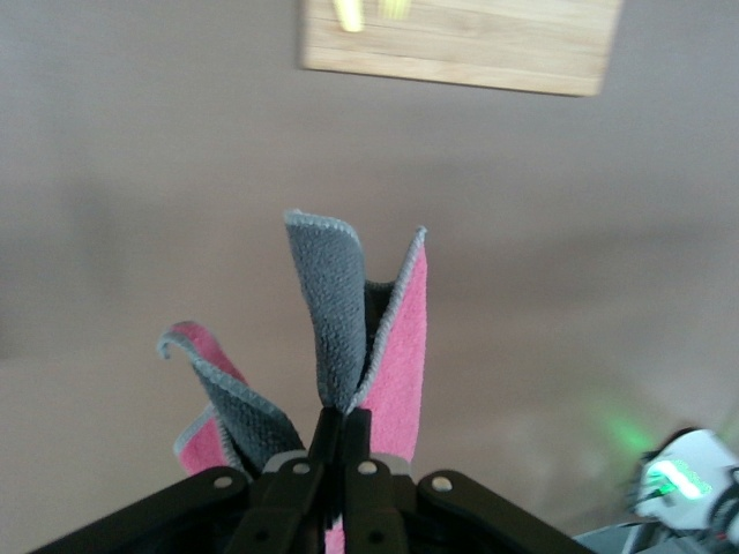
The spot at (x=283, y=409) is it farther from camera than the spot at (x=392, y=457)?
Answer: yes
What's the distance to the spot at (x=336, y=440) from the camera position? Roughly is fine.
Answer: roughly 137 millimetres
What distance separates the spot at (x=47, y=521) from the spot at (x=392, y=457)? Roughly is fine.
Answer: roughly 603 millimetres
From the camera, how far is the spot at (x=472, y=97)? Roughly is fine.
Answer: roughly 475 millimetres
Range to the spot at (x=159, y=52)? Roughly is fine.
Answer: roughly 378 millimetres
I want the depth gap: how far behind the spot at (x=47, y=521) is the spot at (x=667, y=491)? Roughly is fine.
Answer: roughly 359 millimetres
